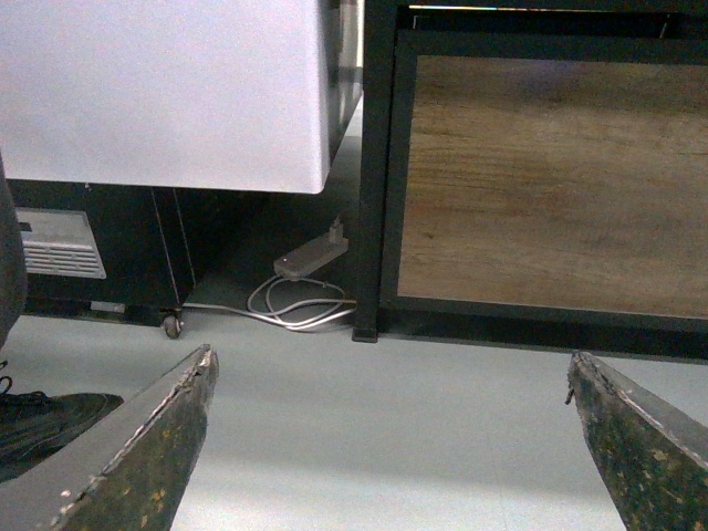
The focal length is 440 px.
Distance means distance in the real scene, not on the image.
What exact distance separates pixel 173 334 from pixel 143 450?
2.859ft

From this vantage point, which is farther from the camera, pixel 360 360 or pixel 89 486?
pixel 360 360

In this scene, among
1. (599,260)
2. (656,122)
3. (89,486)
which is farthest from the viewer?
(599,260)

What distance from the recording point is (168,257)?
0.851m

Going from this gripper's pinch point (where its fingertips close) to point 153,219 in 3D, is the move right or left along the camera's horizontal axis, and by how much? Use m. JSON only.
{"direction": "left", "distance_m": 0.377}

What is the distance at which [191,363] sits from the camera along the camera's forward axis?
88 millimetres

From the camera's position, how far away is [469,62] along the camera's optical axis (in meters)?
0.604

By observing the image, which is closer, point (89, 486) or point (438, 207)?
point (89, 486)

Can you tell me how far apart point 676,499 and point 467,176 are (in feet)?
2.171

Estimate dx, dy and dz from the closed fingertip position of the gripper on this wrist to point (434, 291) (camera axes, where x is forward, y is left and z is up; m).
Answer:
(0.703, -0.138, -0.017)

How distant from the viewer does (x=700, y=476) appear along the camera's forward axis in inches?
2.60

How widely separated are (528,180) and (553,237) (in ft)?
0.362

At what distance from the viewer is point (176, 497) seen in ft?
0.271

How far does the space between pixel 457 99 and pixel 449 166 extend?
9.9cm

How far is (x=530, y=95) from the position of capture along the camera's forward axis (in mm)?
618

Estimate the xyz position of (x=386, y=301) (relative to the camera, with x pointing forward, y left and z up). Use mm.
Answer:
(819, -62, -58)

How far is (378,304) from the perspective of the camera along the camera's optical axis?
830 millimetres

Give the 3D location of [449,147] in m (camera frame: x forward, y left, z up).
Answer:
(0.667, -0.146, 0.186)

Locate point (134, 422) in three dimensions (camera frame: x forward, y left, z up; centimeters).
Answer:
(7.2, 3.6, -2.5)

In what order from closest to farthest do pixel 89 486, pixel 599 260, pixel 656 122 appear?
pixel 89 486 → pixel 656 122 → pixel 599 260

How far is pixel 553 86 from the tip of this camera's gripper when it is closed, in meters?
0.633

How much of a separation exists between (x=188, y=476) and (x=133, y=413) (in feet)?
0.072

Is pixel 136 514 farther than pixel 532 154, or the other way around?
pixel 532 154

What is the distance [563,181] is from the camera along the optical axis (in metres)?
0.686

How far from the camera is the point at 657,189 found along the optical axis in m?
0.669

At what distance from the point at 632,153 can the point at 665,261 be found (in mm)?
214

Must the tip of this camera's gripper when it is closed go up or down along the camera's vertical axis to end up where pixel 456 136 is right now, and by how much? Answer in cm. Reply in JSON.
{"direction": "up", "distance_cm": 22.2}
